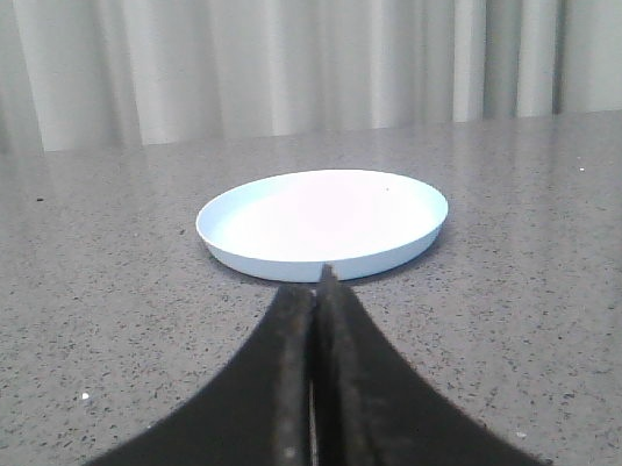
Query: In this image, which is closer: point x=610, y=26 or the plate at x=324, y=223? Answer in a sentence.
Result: The plate at x=324, y=223 is closer to the camera.
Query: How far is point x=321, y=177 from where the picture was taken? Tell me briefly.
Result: Close to 0.507 m.
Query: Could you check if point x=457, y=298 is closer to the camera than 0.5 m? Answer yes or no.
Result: Yes.
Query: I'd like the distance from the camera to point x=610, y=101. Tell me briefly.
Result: 0.750 m, roughly.
